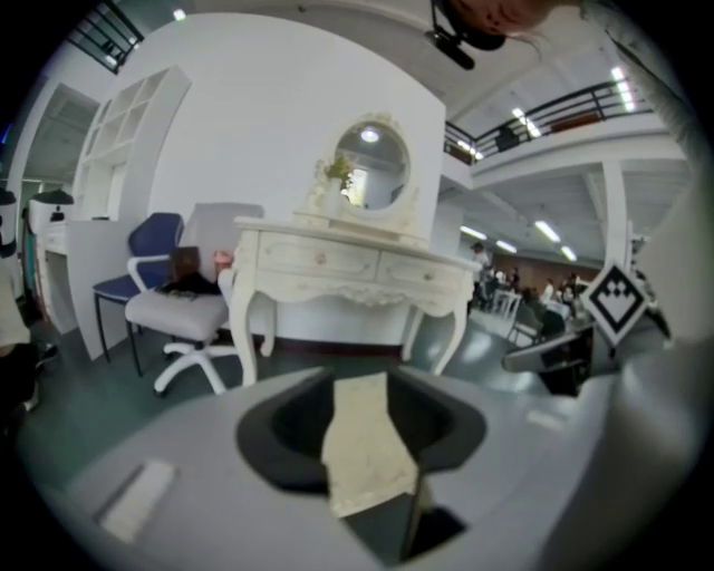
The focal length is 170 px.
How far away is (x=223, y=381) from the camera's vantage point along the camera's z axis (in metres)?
0.61

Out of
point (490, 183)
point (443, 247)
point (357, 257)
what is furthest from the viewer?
point (443, 247)

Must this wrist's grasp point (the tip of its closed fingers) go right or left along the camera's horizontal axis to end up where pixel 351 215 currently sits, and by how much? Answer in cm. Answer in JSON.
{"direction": "left", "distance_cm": 5.1}

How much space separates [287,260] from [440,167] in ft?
3.84

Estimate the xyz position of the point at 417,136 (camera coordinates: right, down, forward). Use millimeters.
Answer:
(376, -974, 844)

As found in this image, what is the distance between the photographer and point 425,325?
179.5cm

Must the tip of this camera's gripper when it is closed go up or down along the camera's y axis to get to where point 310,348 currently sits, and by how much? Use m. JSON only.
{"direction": "down", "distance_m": 0.352}

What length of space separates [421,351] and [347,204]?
1.20 metres

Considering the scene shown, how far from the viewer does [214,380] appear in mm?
529

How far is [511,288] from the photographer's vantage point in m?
4.61

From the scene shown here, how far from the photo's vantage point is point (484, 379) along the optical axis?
106.9 cm

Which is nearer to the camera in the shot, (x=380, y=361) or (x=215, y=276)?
(x=215, y=276)

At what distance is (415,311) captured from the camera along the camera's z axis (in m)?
1.06

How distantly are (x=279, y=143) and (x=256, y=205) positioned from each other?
0.38 m

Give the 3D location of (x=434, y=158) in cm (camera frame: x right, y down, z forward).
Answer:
(50.6, -86.6, 92.4)

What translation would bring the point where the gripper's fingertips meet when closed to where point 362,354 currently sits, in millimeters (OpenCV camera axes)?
(8, 422, 1023)

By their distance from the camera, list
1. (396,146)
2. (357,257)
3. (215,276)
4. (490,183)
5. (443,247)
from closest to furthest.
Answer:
(357,257), (215,276), (396,146), (490,183), (443,247)

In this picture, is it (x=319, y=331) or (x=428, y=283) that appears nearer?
(x=428, y=283)

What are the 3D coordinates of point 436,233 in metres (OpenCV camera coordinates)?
(1.981, -1.365, 4.009)

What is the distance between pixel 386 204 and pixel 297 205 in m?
0.51

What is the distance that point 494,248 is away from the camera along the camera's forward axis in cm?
532.1

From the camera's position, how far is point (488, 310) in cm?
460.0

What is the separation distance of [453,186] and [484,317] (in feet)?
11.09

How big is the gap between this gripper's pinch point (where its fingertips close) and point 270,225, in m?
0.49

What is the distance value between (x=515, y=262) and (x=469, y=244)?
2357 millimetres

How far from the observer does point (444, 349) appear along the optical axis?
75.2cm

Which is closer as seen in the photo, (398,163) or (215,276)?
(215,276)
